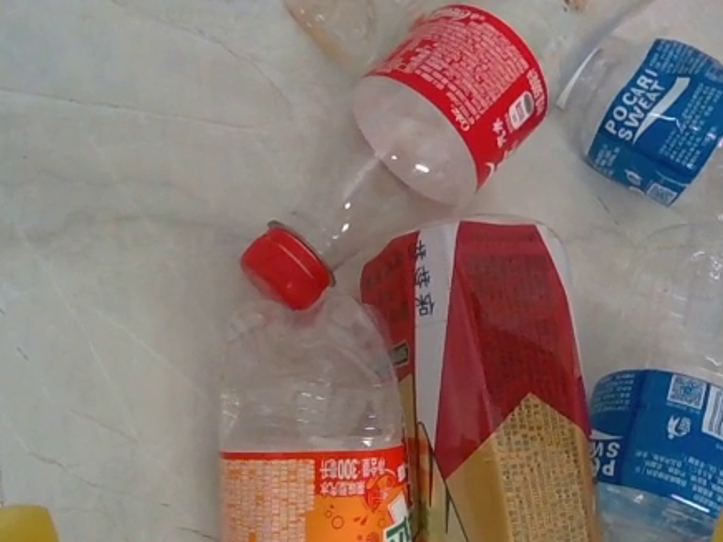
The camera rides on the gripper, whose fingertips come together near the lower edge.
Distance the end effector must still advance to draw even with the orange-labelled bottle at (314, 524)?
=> For the fingertips to be even with the orange-labelled bottle at (314, 524), the arm must advance 6.6 centimetres.
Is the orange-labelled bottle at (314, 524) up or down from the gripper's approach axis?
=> In the tool frame, the vertical direction toward the orange-labelled bottle at (314, 524) is down.
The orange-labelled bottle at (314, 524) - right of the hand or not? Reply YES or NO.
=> NO
